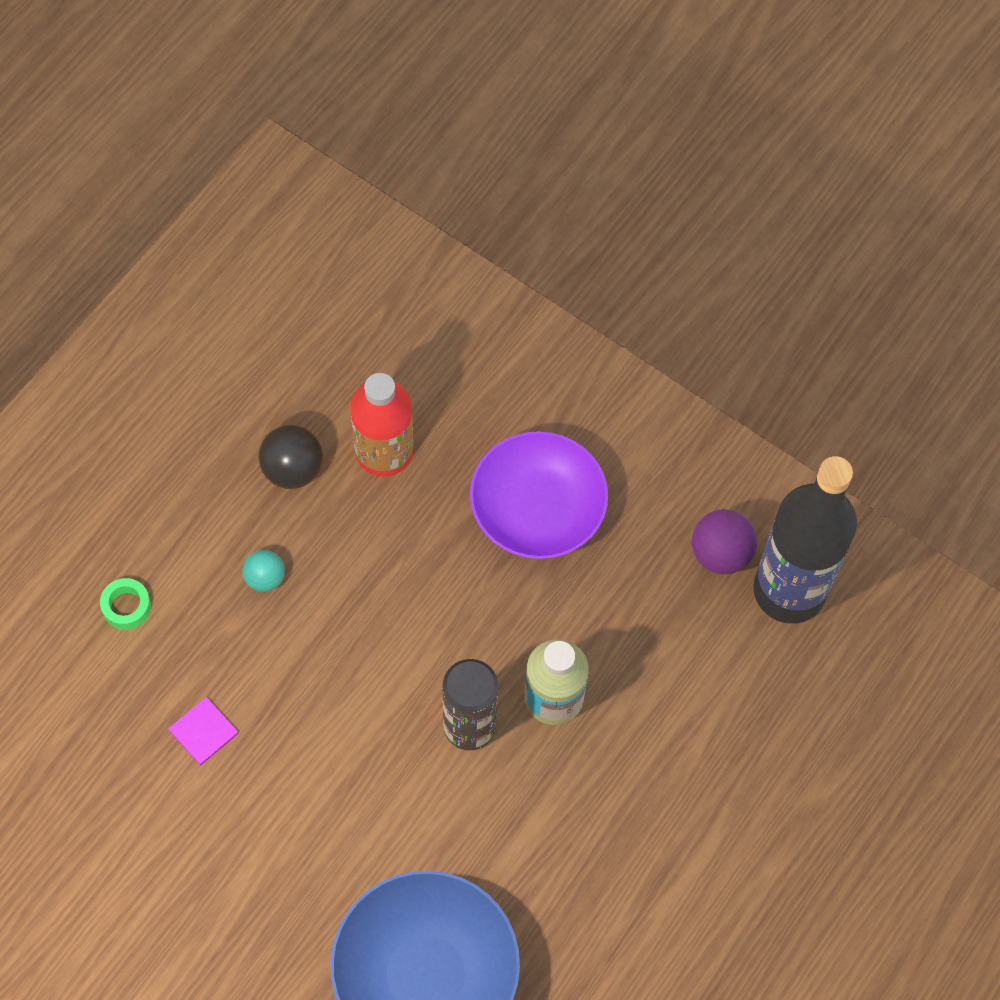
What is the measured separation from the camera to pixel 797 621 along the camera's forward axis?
89.87 inches

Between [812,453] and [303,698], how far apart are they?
113.3 cm

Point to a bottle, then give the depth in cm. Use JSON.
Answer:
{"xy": [807, 545], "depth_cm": 210.9}

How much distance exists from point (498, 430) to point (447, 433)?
0.178 ft

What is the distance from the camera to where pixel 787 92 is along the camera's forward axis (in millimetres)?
3379

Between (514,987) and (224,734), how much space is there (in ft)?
1.276

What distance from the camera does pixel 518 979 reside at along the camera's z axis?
7.025ft

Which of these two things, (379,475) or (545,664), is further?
(379,475)

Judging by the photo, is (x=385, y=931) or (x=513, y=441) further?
(x=513, y=441)

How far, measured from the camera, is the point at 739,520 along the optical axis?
7.430 feet

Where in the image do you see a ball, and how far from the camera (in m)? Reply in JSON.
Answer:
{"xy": [724, 541], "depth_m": 2.253}

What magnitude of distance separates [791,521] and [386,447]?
43.1 centimetres

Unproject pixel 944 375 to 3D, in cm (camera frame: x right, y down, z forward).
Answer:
(63.6, -17.8, 319.7)

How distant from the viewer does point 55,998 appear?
2.126 m

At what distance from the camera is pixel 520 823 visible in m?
2.201

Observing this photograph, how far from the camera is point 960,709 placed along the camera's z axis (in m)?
2.256

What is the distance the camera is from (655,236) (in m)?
3.277

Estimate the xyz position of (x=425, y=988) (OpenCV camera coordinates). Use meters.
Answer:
(-0.071, 0.466, 2.132)
